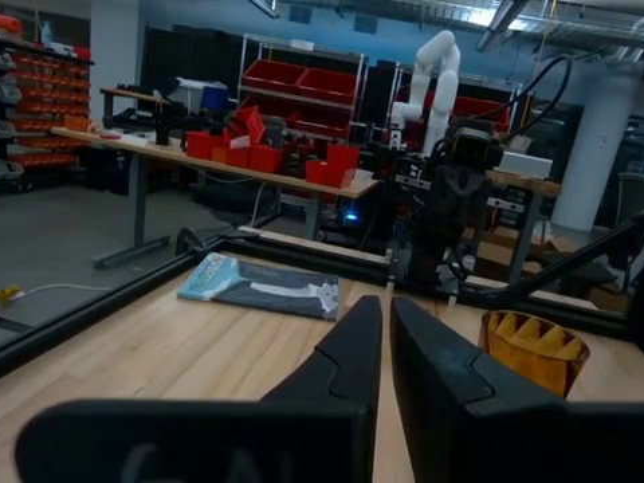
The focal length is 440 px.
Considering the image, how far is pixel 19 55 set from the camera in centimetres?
391.1

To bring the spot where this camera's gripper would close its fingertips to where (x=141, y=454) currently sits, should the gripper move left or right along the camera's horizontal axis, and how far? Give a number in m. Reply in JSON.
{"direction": "left", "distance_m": 0.032}

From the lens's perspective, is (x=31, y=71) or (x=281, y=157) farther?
(x=31, y=71)

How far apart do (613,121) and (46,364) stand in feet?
18.571

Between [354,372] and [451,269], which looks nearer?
[354,372]

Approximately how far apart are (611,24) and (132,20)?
5167 millimetres

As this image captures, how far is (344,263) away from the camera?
31.43 inches

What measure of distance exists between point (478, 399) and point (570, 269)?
0.739 m

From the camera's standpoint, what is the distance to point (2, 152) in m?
3.827

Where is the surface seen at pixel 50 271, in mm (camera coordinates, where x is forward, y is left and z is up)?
(2641, 1585, -178)

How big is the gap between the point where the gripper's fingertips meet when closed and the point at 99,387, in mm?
372

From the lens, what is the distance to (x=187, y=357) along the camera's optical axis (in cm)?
46.1

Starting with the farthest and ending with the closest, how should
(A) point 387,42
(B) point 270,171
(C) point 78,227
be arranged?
(A) point 387,42
(C) point 78,227
(B) point 270,171

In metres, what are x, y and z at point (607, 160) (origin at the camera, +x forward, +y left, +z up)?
(4.704, -3.248, 0.926)

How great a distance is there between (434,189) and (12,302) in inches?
93.11

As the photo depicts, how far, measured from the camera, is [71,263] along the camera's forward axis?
2.788 metres

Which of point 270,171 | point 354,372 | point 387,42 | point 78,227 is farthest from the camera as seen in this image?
point 387,42

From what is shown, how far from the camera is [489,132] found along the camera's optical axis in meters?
0.627

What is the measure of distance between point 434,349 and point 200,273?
624 millimetres

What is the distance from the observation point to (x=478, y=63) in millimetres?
5004

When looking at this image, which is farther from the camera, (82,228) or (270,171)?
(82,228)

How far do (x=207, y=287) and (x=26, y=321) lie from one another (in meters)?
1.943

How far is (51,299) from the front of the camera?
91.40 inches

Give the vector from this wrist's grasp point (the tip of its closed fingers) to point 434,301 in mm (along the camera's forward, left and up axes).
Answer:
(614, -172, -81)

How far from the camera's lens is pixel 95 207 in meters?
3.964

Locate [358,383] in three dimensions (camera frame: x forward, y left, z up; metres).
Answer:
(0.063, -0.006, -0.021)

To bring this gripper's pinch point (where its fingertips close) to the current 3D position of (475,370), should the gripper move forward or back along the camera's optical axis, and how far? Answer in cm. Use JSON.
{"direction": "back", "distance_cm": 4.2}
